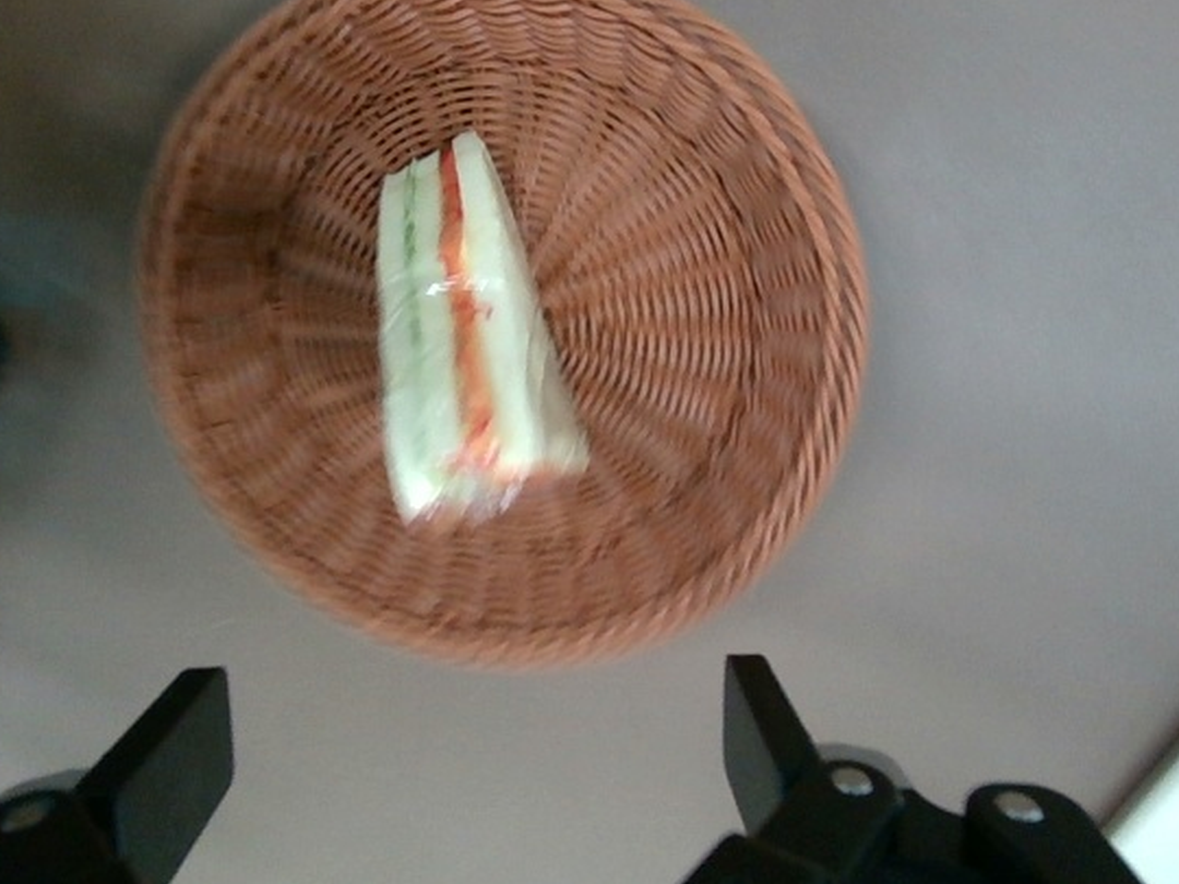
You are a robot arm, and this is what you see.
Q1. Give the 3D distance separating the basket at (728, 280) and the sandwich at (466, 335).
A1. Approximately 13.3 centimetres.

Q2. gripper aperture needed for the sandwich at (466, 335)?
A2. Approximately 5.7 centimetres.

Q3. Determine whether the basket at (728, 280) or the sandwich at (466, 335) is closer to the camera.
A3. The sandwich.

